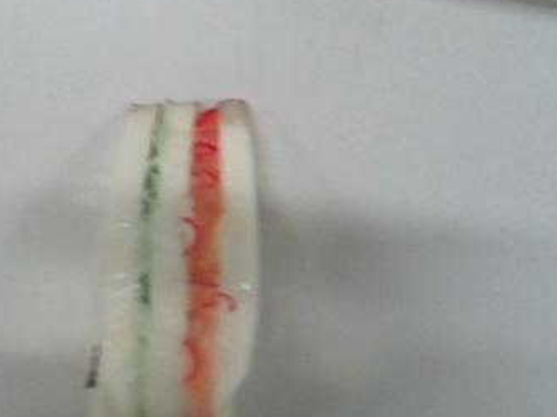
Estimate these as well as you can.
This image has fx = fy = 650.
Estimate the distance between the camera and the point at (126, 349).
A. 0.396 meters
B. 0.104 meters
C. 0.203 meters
C
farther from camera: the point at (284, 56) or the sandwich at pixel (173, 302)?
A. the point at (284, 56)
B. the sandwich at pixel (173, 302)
A
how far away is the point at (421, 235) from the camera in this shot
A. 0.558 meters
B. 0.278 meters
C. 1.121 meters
B
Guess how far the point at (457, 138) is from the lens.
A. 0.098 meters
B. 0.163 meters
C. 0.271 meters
C
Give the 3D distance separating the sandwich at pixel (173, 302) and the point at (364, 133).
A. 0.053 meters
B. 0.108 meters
B
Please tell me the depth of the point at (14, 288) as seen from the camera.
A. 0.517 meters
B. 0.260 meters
B
